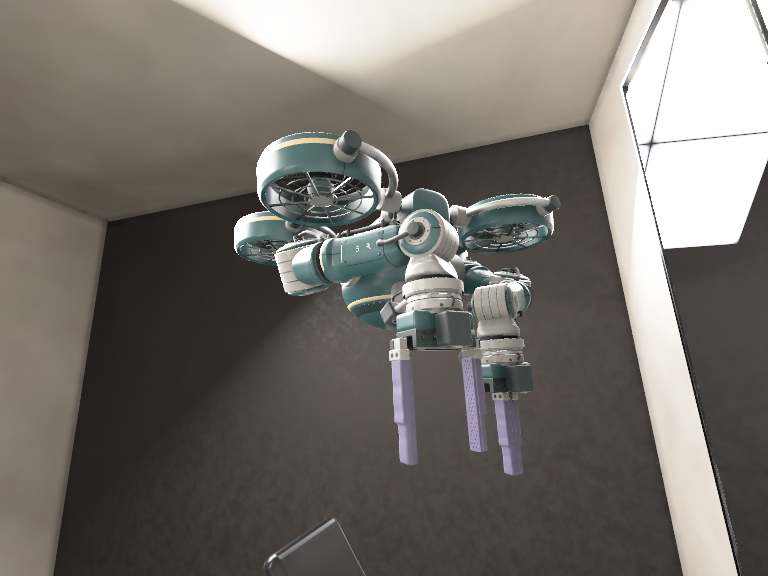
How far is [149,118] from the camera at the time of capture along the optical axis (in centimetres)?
153.6

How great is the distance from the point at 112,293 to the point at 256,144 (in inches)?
56.97

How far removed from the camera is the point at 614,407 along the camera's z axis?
4.645 feet

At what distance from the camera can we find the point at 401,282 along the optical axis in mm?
760

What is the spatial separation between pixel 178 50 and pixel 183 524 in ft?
6.89

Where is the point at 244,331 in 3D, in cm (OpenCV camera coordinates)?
(-75.9, 23.7, 196.4)

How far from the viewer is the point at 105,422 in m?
2.09

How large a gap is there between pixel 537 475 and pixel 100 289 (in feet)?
8.88

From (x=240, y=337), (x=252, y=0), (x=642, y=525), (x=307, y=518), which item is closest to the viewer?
(x=252, y=0)

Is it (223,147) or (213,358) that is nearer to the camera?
(223,147)

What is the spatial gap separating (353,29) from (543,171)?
1.04m

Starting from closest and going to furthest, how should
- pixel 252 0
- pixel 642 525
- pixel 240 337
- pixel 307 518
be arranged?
pixel 252 0 → pixel 642 525 → pixel 307 518 → pixel 240 337

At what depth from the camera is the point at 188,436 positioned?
1.92 metres

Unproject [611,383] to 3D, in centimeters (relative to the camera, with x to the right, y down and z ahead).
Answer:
(90.5, 38.0, 143.6)

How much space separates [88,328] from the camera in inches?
89.67

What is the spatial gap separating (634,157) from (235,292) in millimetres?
1942

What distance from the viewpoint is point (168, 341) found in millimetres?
2092

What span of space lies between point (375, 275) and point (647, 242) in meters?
1.04

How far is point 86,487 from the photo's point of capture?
6.644 ft

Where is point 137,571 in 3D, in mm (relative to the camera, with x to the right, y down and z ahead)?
(-1246, 1432, 1825)

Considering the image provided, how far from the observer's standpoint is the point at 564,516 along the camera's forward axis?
1383 millimetres

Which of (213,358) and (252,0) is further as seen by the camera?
(213,358)

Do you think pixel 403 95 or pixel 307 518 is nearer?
pixel 403 95
